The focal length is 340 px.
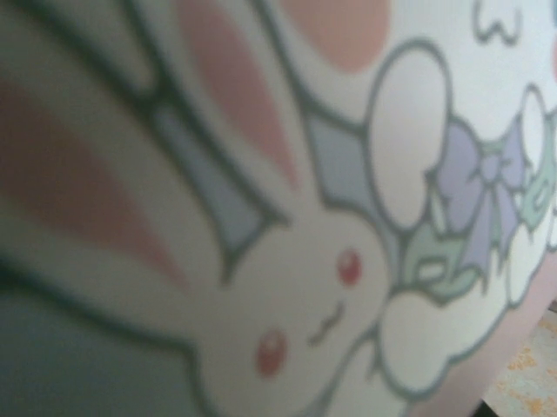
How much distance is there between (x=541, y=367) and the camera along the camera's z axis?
1.829 feet

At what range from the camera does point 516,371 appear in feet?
1.91

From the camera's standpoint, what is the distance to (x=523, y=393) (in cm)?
57.7
